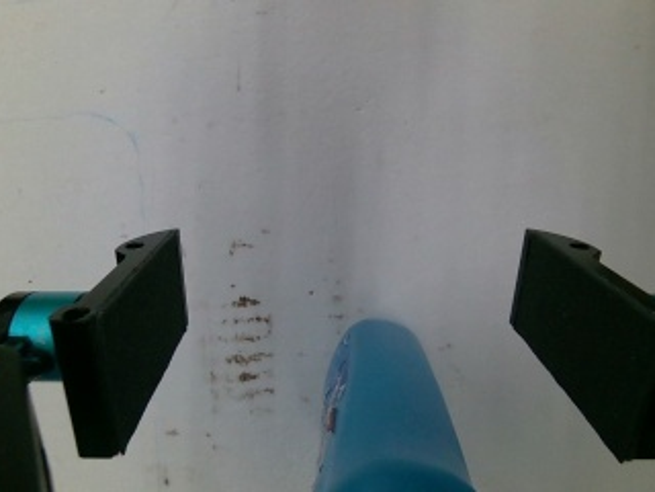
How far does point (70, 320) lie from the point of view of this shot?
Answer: 0.068 m
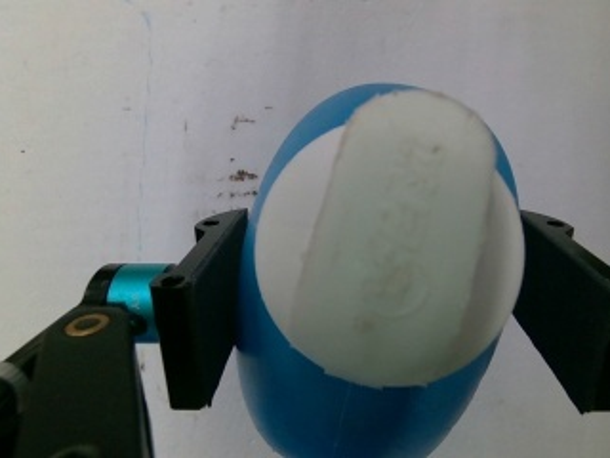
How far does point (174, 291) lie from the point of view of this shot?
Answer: 0.075 m
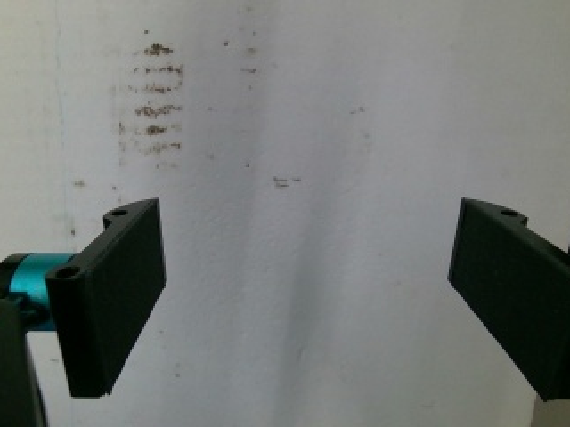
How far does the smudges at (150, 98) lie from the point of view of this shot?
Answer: 0.221 m
